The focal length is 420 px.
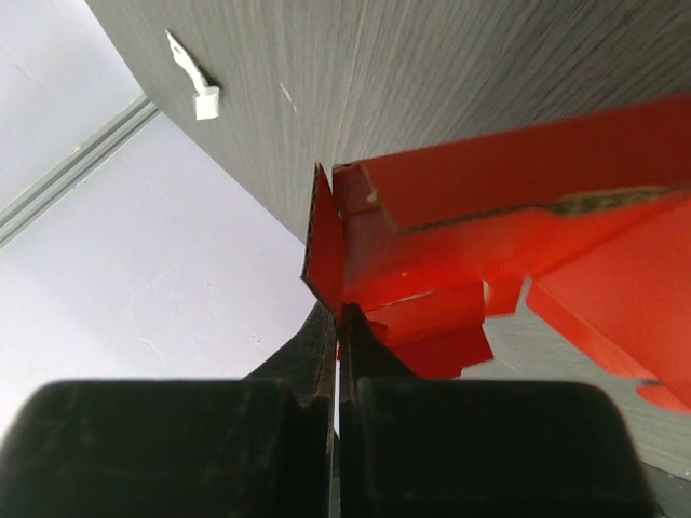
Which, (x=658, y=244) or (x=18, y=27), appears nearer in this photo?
(x=658, y=244)

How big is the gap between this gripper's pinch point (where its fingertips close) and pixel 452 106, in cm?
9.2

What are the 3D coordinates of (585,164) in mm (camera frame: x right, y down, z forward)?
(53, -21, 93)

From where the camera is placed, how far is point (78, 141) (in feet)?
2.214

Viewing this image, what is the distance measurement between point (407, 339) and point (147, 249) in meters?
0.623

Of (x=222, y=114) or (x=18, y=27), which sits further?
(x=18, y=27)

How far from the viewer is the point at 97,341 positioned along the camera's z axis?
2.245ft

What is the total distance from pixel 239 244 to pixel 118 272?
8.01 inches

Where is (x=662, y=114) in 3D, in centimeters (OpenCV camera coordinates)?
(7.4, -3.4, 9.8)

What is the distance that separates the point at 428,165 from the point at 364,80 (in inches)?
4.52

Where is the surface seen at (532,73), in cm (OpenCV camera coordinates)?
(5.7, -5.7, 12.8)

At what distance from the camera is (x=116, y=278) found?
70.0 cm

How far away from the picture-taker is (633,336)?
160 mm

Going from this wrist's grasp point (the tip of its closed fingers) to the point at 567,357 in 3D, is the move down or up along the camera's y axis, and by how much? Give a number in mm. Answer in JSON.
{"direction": "down", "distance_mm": 46}

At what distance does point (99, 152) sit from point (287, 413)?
2.649 ft

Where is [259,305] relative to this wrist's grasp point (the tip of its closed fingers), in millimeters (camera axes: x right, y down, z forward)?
(-147, 63, 575)

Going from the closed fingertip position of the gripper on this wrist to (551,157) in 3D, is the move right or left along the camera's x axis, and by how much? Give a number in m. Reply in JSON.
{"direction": "right", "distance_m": 0.049}

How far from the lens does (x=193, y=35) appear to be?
31.2 centimetres

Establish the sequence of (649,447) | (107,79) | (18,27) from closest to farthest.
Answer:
1. (649,447)
2. (18,27)
3. (107,79)

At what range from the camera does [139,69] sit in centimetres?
55.7

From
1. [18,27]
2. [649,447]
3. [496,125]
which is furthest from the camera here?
[18,27]

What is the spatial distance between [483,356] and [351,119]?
14.7cm

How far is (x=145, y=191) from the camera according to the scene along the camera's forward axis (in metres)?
0.722

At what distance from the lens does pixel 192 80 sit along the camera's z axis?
411 mm

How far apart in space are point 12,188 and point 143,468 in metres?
0.795

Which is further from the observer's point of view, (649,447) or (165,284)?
(165,284)

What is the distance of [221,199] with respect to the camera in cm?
73.6
